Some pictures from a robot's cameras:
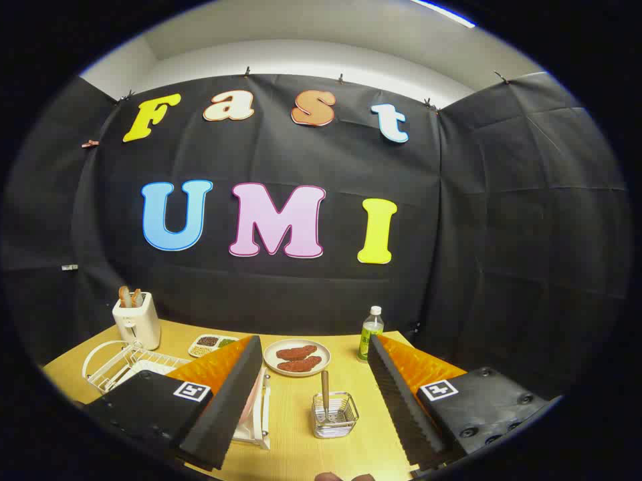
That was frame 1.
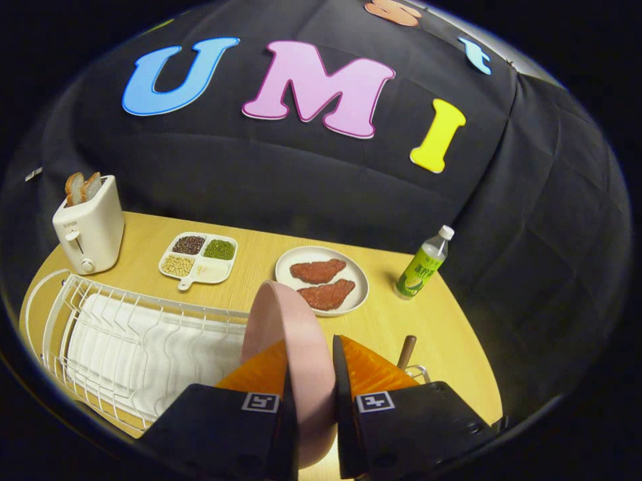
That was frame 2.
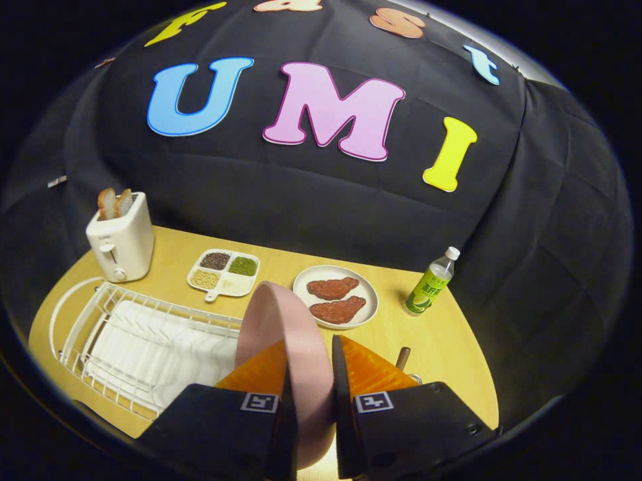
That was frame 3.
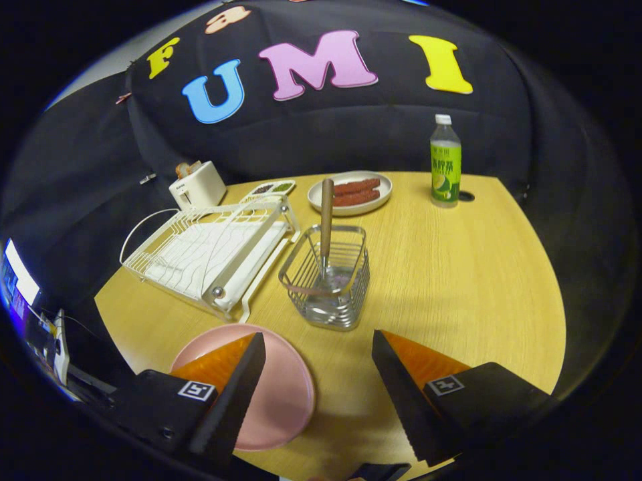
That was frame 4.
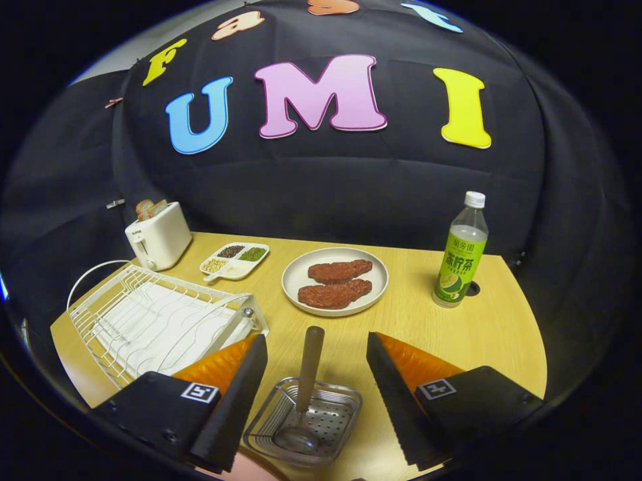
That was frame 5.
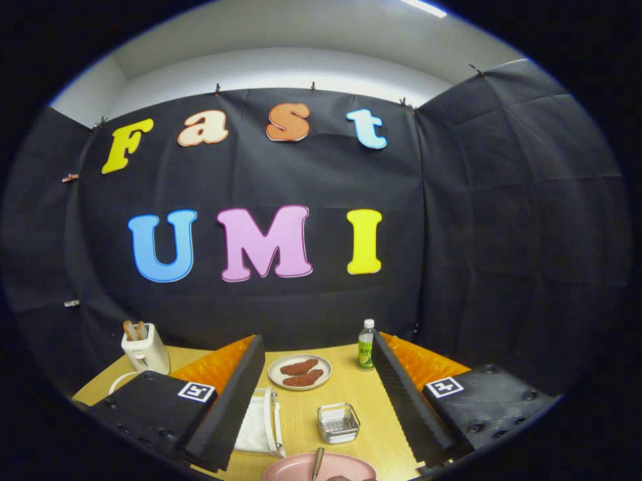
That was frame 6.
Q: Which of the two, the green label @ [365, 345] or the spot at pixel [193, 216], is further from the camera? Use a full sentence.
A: Between the green label @ [365, 345] and the spot at pixel [193, 216], the greater distance from the camera belongs to the spot at pixel [193, 216].
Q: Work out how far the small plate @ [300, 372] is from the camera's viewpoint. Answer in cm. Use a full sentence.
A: The z-distance from the camera to the small plate @ [300, 372] is 53.7cm.
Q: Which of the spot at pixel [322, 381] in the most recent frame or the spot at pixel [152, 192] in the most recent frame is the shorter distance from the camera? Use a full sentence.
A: Of the spot at pixel [322, 381] in the most recent frame and the spot at pixel [152, 192] in the most recent frame, the lower depth value goes to the spot at pixel [322, 381] in the most recent frame.
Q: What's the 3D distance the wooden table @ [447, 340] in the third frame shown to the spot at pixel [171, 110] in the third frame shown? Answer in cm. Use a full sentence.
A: The actual distance between the wooden table @ [447, 340] in the third frame shown and the spot at pixel [171, 110] in the third frame shown is close to 97.0cm.
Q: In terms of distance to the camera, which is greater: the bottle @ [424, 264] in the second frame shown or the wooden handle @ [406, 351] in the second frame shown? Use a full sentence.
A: Of the bottle @ [424, 264] in the second frame shown and the wooden handle @ [406, 351] in the second frame shown, the more remote from the camera is the bottle.
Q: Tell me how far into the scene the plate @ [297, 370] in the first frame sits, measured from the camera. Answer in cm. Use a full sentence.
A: The distance between the lens and the plate @ [297, 370] in the first frame is 46.5cm.
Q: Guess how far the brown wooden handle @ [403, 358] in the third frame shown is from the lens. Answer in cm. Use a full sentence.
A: The image puts the brown wooden handle @ [403, 358] in the third frame shown at a depth of 21.8cm.
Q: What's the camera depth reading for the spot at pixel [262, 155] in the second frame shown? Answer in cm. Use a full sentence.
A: From where the picture was taken, the spot at pixel [262, 155] in the second frame shown is about 47.8cm away.
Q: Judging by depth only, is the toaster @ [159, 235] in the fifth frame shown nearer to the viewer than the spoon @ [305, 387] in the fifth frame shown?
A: No.
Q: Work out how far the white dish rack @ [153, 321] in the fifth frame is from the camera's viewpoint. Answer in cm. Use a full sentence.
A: From the lens, the white dish rack @ [153, 321] in the fifth frame is about 30.9cm away.
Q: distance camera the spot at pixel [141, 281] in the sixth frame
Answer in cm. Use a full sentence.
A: The distance from the camera to the spot at pixel [141, 281] in the sixth frame comes out to 64.1cm.
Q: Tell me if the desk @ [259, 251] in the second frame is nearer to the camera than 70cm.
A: Yes.
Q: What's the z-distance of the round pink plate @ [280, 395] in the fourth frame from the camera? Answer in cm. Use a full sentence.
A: The depth at the round pink plate @ [280, 395] in the fourth frame is 17.3cm.
